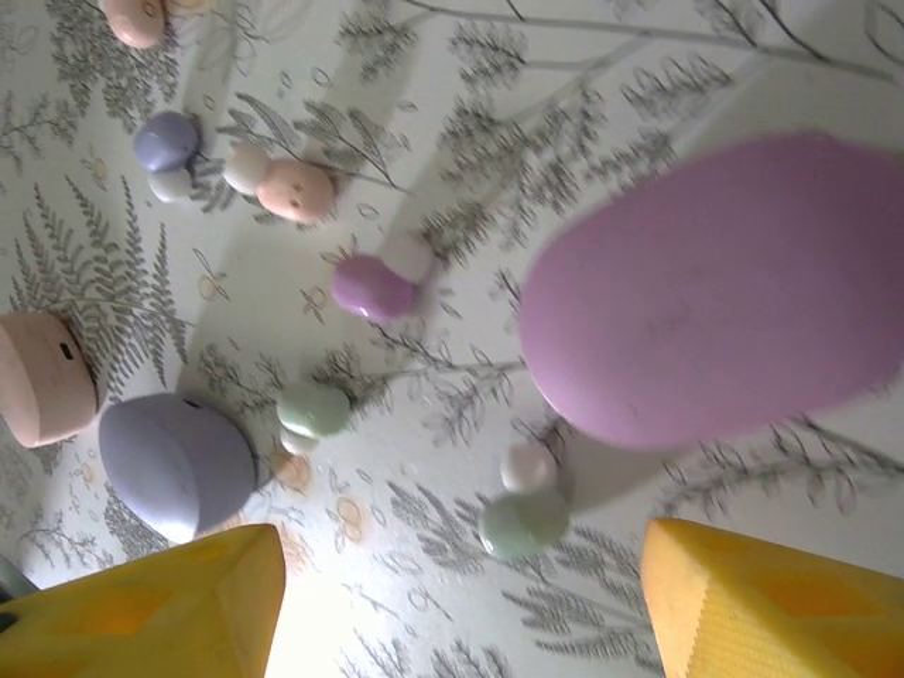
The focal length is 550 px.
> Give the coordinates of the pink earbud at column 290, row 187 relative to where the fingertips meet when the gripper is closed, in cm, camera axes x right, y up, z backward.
-4.2, 7.3, -4.3
